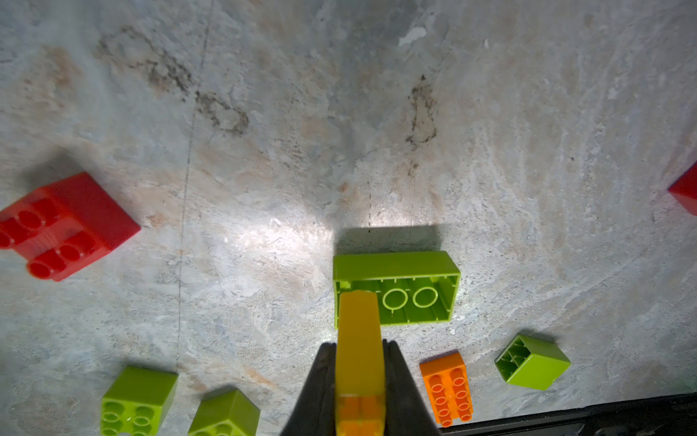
Q: Suppose you skip the long lime green brick @ (415, 280) except when it is nearer the camera than the yellow lego brick @ (359, 342). Do you skip the long lime green brick @ (415, 280)?
A: yes
Q: If this photo is mirrored horizontally, which side of the small lime green brick @ (531, 362) will the yellow lego brick @ (359, 342) be on, left or right?
A: right
Q: To make the small lime green brick @ (531, 362) as far from the camera as the yellow lego brick @ (359, 342), which way would the small lime green brick @ (531, 362) need to move, toward the camera or away from the camera?
A: toward the camera
Q: Which side of the small lime green brick @ (531, 362) do I nudge, right or left, so it ends up closer to the middle of the image?
A: right
